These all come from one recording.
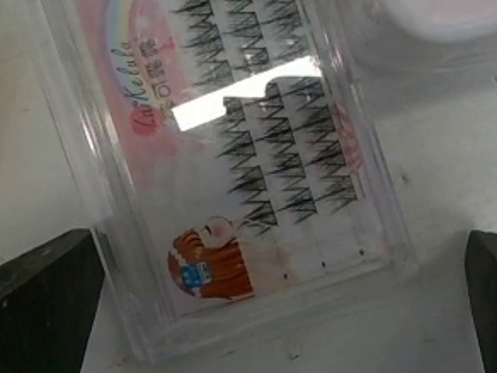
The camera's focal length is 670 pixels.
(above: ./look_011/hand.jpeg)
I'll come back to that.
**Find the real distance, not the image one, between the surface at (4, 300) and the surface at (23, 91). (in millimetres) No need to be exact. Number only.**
62

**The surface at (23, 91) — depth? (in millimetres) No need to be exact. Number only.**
154

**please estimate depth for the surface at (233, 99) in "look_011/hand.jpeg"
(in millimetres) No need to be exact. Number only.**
150

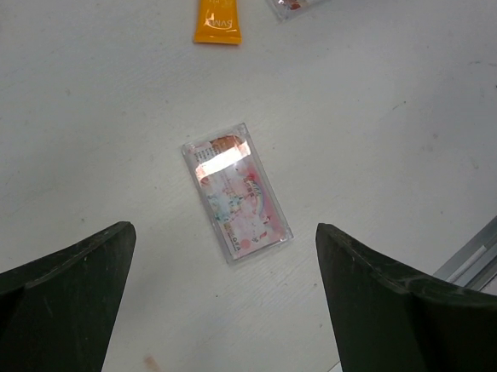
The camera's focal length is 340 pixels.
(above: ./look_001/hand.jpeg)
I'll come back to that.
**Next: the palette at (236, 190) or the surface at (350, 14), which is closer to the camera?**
palette at (236, 190)

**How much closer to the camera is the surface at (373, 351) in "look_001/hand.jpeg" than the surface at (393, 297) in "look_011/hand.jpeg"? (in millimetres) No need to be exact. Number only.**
63

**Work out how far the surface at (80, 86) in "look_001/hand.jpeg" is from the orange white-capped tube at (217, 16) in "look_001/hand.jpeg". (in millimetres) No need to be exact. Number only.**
146

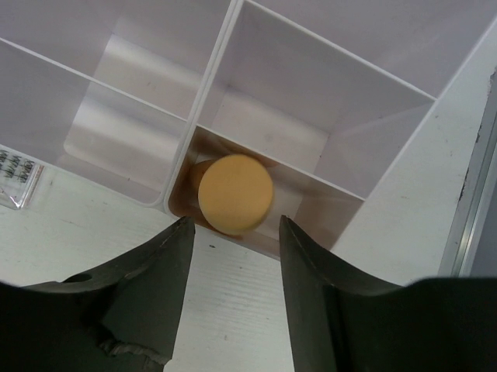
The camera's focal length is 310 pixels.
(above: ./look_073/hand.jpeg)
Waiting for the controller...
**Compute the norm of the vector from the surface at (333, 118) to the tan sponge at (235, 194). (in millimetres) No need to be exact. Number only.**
97

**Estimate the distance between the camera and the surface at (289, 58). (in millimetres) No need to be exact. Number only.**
148

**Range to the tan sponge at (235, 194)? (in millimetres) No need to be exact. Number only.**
149

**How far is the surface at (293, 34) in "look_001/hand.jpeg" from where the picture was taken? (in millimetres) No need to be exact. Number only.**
349

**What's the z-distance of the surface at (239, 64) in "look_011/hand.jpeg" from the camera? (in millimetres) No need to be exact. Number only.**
149

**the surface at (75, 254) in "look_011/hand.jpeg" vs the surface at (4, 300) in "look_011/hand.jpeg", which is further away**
surface at (75, 254) in "look_011/hand.jpeg"

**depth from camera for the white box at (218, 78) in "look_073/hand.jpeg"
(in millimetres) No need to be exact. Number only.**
142

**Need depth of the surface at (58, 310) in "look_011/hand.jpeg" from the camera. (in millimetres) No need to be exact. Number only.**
129

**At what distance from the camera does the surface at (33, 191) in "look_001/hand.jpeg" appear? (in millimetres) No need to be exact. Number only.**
284

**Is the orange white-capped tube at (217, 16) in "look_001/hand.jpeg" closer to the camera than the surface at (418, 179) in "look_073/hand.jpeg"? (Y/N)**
N.

